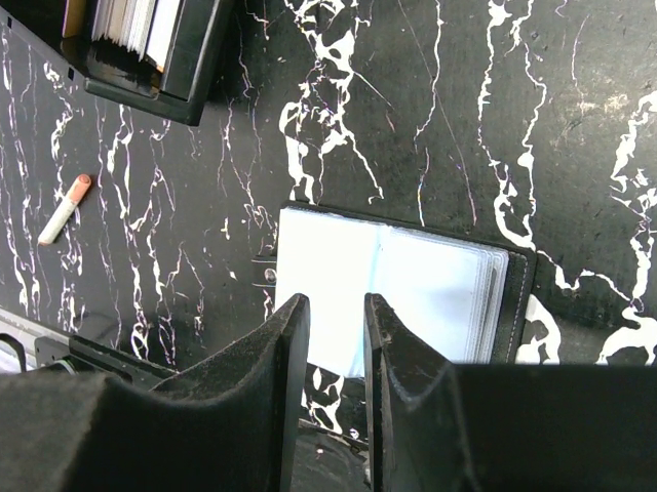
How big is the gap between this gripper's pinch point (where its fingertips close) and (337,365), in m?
0.134

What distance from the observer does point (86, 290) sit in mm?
478

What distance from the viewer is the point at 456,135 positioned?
22.2 centimetres

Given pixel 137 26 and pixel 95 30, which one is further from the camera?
pixel 95 30

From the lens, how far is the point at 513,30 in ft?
0.654

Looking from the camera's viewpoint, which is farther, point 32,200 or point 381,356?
point 32,200

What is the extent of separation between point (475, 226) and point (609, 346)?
0.269 ft

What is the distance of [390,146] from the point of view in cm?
24.5

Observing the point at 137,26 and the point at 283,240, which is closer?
the point at 283,240

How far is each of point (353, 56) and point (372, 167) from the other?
0.063 m

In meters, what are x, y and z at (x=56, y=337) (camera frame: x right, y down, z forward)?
(-0.318, 0.108, 0.538)

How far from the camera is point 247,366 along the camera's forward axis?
0.087 metres

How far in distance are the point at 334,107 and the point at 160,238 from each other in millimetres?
204

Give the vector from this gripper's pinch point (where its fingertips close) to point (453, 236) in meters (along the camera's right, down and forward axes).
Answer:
(0.063, -0.024, 0.080)

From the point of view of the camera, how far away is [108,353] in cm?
47.1

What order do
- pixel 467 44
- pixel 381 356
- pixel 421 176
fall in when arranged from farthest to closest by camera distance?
pixel 421 176 → pixel 467 44 → pixel 381 356

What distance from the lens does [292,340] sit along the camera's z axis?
11.2 centimetres

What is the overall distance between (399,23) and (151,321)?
0.325m

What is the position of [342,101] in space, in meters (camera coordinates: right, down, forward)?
(0.008, -0.084, 0.260)

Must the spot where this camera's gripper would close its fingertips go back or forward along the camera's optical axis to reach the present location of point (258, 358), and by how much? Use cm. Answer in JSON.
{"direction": "back", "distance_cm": 5.8}

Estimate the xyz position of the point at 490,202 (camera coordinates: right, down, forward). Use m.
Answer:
(0.080, -0.022, 0.216)

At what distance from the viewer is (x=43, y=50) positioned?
0.982ft

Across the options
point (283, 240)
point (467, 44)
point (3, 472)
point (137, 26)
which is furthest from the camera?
point (137, 26)

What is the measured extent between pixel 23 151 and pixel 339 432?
479mm

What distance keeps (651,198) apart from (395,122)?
127 millimetres

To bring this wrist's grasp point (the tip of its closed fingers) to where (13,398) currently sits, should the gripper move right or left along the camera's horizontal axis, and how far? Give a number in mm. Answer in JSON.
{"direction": "left", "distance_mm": 25}

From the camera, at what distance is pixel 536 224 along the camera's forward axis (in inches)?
8.02
